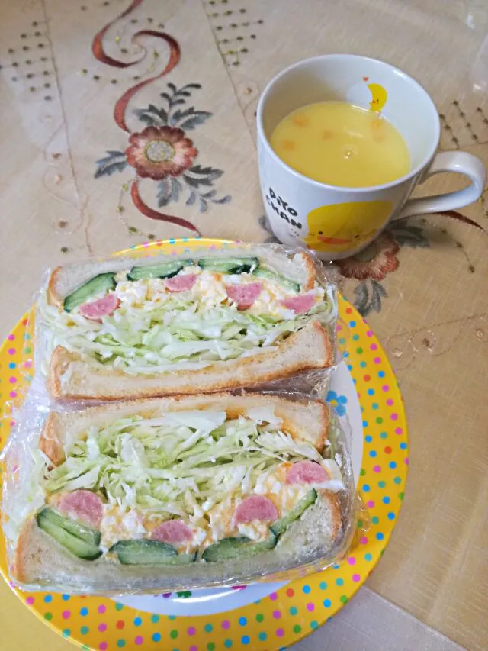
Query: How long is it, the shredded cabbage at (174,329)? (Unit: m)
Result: around 0.115 meters
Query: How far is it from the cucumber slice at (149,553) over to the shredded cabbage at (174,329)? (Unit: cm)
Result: around 8.9 centimeters
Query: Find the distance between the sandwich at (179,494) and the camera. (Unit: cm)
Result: around 33.0 centimeters
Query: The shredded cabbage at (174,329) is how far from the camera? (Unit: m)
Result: around 0.355 meters
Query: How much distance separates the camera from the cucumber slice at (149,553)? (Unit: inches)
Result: around 12.6 inches
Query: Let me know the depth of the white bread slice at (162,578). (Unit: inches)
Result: around 12.6 inches
